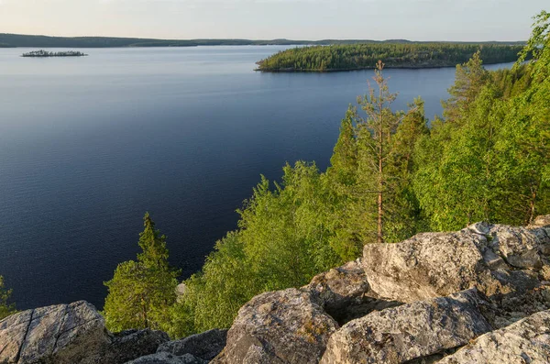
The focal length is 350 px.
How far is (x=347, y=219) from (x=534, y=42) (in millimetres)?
14862

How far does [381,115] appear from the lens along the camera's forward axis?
842 inches

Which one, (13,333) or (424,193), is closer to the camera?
(13,333)

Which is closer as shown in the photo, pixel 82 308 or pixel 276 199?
pixel 82 308

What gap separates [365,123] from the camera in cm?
2203

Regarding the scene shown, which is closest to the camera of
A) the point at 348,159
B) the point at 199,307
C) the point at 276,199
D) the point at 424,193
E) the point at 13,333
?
the point at 13,333

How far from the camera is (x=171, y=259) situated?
1997 inches

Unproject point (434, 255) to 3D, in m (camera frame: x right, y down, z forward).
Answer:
(4.93, 2.26, 10.77)

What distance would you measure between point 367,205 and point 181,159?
2371 inches

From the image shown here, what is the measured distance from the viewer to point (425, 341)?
25.4ft

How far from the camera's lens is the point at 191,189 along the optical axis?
6588 cm

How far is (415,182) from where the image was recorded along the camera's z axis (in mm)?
22109

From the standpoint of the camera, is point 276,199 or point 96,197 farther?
point 96,197

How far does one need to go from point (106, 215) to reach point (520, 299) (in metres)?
59.4

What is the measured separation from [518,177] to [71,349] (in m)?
21.8

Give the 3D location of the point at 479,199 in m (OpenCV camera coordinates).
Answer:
(10.90, 0.93, 18.59)

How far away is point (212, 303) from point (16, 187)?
58.2 meters

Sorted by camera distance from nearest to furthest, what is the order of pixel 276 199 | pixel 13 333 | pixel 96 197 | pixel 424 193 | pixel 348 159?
pixel 13 333, pixel 424 193, pixel 276 199, pixel 348 159, pixel 96 197

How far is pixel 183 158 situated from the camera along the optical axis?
257ft

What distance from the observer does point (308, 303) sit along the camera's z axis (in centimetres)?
1108

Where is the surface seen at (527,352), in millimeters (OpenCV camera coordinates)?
(4586, 3096, 6348)

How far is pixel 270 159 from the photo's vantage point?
7738 centimetres

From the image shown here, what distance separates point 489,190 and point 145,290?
2650 centimetres
